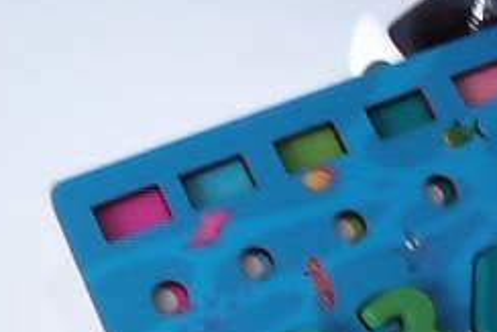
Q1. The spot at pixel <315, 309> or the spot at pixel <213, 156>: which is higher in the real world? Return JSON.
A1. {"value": "spot at pixel <213, 156>"}

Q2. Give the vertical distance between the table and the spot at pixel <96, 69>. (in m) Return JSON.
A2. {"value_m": 0.000}

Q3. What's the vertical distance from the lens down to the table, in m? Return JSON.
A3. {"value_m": 0.324}

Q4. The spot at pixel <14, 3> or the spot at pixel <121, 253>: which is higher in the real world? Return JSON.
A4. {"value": "spot at pixel <121, 253>"}

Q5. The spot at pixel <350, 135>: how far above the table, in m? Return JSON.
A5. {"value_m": 0.051}

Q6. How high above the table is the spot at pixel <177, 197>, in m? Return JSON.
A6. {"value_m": 0.053}

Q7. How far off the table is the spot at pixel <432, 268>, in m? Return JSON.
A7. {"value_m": 0.032}

